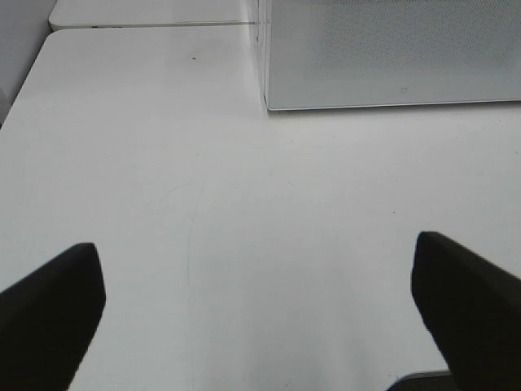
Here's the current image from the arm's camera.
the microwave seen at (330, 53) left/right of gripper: Right
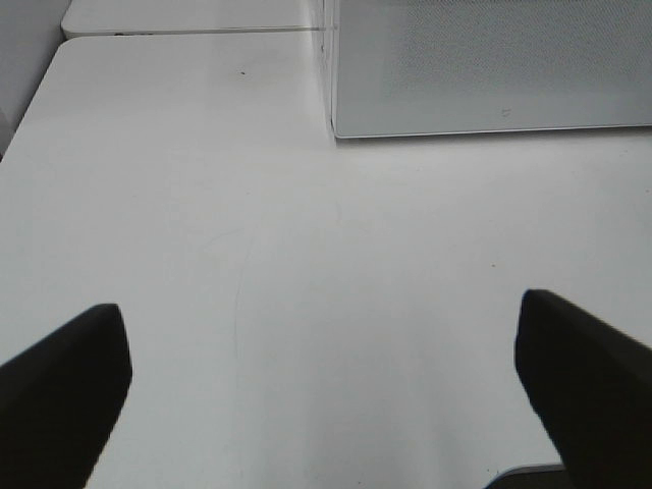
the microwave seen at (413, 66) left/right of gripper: Right
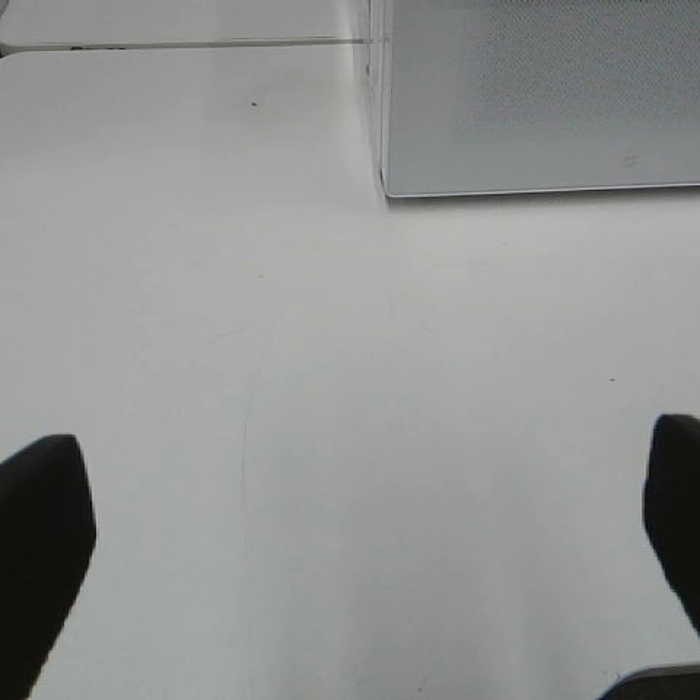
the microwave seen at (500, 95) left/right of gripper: Right
